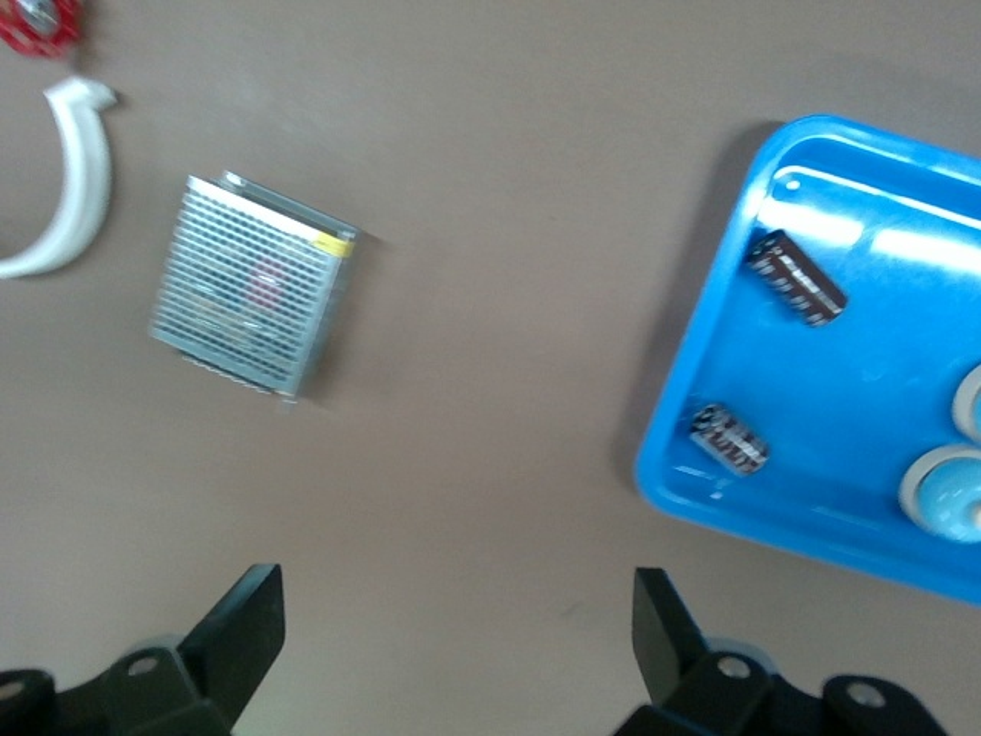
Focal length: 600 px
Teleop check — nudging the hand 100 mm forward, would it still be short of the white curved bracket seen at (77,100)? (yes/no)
yes
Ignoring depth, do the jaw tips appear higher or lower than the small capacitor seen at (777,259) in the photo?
lower
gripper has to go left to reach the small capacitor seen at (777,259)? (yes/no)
no
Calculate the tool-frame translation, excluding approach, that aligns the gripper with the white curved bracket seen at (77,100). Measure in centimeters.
left: 25.1 cm / up: 21.5 cm
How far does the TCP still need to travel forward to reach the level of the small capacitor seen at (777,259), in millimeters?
approximately 203 mm
